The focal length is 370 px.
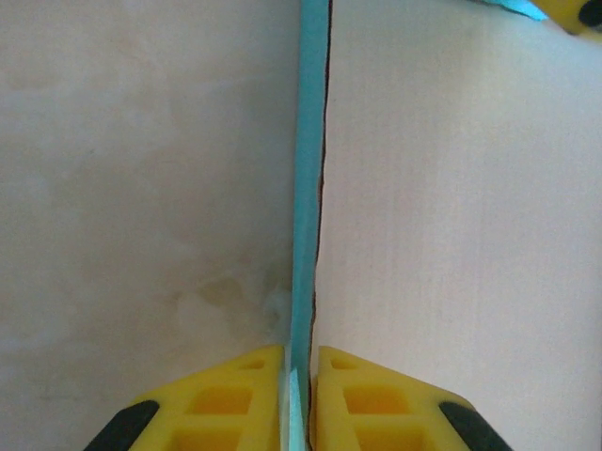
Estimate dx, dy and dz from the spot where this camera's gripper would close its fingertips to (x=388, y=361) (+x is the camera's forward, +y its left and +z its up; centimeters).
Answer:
(1.4, -2.7, -0.5)

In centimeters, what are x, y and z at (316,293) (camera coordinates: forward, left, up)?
(9.8, -0.6, -1.7)

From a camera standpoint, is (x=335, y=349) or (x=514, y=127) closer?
(x=335, y=349)

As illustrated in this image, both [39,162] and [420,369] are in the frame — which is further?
[420,369]

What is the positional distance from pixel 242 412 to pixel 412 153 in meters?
0.080

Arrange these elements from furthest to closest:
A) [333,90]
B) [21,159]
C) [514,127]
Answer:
[514,127], [333,90], [21,159]

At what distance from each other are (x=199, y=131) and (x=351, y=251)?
5.0 cm

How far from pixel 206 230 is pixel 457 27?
95 millimetres

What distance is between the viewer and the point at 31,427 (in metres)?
0.078

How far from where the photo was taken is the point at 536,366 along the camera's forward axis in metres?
0.131

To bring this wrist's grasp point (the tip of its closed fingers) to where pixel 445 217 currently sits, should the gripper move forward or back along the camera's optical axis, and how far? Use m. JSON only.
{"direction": "forward", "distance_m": 0.018}

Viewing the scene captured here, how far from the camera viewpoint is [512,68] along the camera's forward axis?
118mm

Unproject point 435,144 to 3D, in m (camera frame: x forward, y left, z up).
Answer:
(0.109, -0.042, 0.025)

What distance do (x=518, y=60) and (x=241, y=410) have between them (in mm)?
132

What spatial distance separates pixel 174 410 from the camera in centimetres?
6.2

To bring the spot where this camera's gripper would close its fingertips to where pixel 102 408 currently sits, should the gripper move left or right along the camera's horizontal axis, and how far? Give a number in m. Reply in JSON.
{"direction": "left", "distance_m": 0.044}

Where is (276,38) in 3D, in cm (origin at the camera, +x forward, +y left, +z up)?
(9.1, 0.5, 4.7)

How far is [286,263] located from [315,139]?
1.27 inches

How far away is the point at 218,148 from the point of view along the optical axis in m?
0.088

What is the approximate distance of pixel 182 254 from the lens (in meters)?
0.087

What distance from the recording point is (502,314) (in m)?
0.123

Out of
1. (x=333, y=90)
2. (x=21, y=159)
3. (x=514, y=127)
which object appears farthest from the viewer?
(x=514, y=127)

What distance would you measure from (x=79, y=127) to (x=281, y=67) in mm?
49

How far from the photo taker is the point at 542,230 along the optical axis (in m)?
0.127

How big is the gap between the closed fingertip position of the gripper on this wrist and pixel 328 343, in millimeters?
11

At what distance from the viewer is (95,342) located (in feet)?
0.266

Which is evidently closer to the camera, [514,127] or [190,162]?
[190,162]
